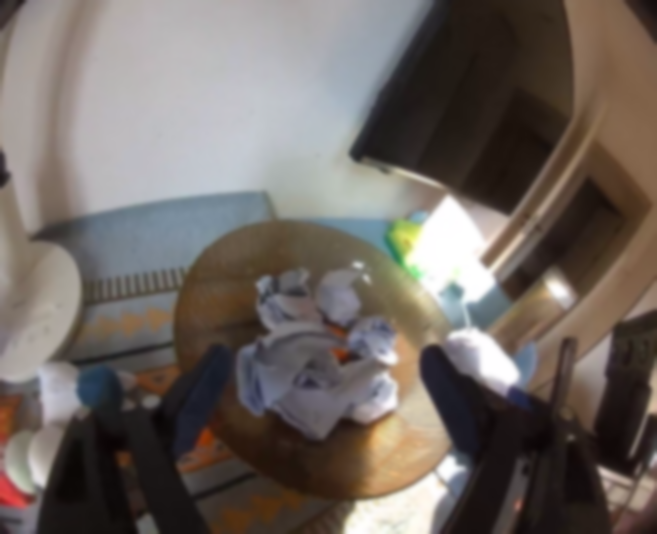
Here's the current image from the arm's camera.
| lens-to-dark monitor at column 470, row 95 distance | 27 cm. |
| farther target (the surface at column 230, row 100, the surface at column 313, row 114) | The surface at column 313, row 114. |
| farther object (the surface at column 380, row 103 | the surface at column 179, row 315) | The surface at column 380, row 103. |
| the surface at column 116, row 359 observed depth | 16 cm. |
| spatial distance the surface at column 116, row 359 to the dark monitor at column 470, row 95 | 49 cm. |
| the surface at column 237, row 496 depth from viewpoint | 14 cm. |
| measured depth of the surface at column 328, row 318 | 27 cm. |
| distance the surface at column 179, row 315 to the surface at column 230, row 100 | 22 cm. |
